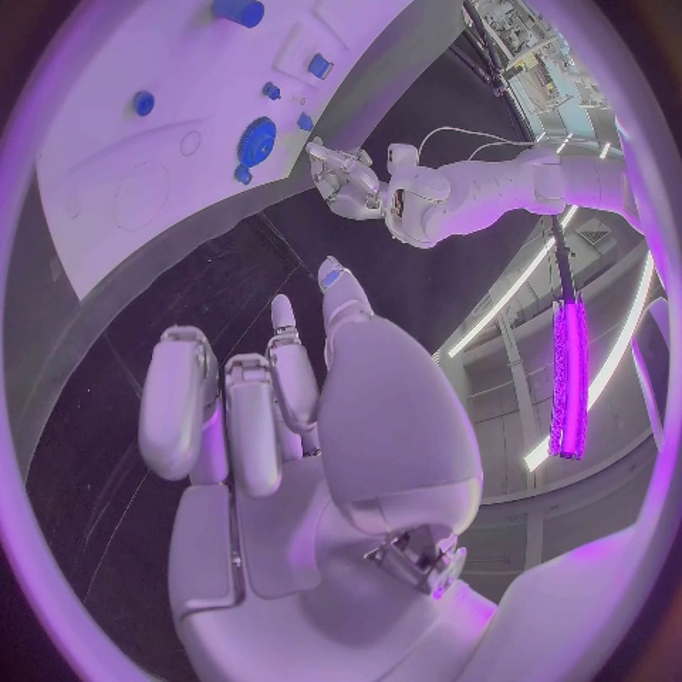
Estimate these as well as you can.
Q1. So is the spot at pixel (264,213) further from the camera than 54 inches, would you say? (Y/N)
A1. N.

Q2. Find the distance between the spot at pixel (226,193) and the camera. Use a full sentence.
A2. Along the camera's viewing axis, the spot at pixel (226,193) is 0.232 meters out.

